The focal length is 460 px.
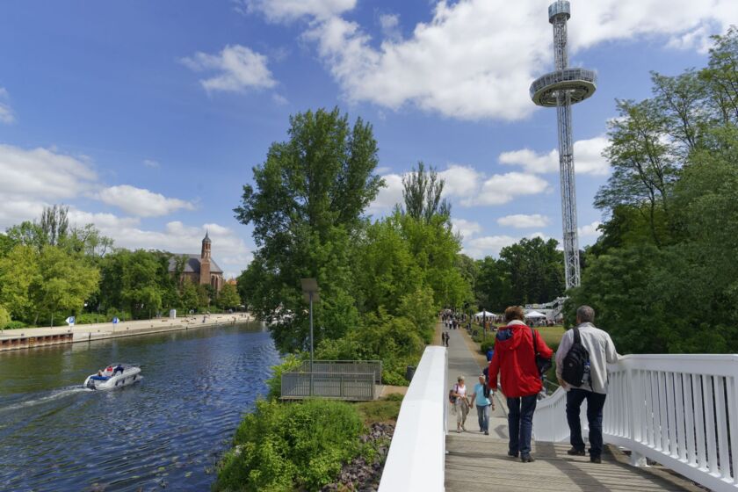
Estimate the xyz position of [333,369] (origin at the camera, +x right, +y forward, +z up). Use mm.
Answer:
(-1485, 19078, -5150)

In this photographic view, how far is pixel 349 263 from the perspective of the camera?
28.2 metres

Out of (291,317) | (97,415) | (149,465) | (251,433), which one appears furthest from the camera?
(291,317)

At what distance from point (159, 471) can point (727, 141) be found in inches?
865

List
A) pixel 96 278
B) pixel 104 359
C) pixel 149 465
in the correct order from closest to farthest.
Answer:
pixel 149 465, pixel 104 359, pixel 96 278

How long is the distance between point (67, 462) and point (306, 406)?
10.9m

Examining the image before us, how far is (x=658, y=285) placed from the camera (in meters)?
17.3

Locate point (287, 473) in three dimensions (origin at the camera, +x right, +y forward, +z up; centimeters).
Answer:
(-178, 1004, -501)

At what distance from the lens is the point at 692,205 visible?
15344 mm

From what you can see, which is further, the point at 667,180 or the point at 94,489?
the point at 667,180

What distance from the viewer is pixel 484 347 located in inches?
1307

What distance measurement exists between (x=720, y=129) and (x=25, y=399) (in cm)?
3420

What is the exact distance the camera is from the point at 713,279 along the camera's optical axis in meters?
15.4

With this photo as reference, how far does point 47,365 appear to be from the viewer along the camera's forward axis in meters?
35.2

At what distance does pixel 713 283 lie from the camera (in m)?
15.5

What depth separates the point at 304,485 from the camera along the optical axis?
9.79 meters

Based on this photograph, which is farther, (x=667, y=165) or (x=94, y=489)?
(x=667, y=165)

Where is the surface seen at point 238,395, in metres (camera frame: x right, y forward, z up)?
(-7.84, 27.48, -9.00)

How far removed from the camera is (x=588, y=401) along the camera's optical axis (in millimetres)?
4762

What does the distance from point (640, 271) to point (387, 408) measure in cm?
1330

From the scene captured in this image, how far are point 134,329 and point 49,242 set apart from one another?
2292 cm

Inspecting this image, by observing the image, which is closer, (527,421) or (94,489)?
(527,421)

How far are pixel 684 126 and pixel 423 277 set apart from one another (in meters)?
19.2
